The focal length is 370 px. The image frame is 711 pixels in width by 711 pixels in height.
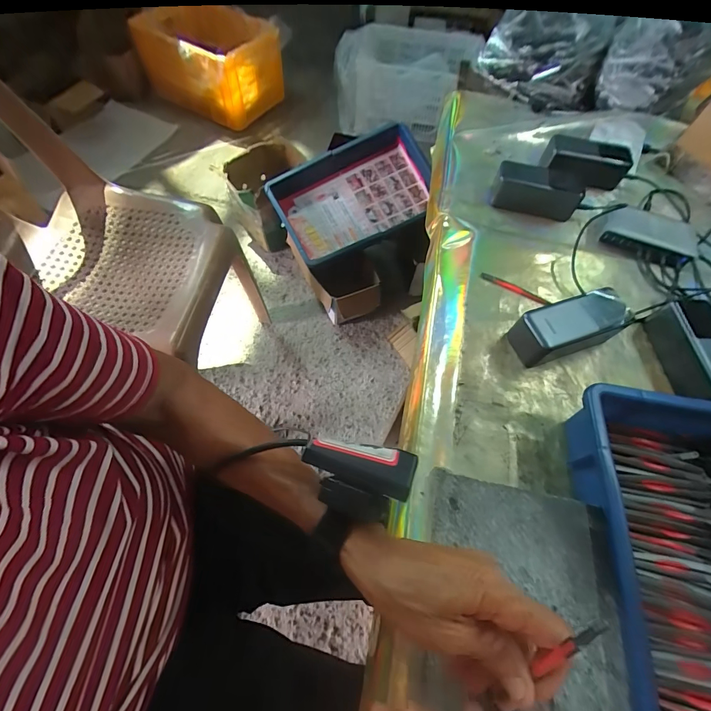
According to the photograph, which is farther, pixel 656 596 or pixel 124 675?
pixel 656 596

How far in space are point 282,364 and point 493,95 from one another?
0.78 m

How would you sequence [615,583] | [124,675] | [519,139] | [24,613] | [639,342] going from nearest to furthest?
1. [24,613]
2. [124,675]
3. [615,583]
4. [639,342]
5. [519,139]

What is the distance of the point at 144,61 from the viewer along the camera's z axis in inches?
48.96

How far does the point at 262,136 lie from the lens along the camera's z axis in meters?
1.22

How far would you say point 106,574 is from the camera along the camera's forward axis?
9.07 inches

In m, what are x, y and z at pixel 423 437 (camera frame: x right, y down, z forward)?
(0.077, 0.093, 0.414)

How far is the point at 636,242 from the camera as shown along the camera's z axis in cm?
53.4

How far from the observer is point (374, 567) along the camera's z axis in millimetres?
212

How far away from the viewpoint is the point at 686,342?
42.7 cm

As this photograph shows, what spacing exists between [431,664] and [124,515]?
24.1cm

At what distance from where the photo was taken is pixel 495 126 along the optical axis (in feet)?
2.21

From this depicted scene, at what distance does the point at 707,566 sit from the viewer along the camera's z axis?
0.32m

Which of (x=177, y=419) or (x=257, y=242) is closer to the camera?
(x=177, y=419)

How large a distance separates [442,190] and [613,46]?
0.42 metres

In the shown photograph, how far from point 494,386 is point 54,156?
0.81m

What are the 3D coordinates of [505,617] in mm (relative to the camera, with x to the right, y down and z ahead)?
(77, 135, 189)

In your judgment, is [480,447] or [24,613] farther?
[480,447]

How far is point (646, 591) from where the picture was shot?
12.51 inches

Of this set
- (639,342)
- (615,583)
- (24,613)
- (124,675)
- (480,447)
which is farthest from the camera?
(639,342)

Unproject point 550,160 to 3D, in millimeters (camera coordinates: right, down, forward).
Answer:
(318, -318, 596)

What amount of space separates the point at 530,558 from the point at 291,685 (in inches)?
12.00

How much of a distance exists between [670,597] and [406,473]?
0.961 feet
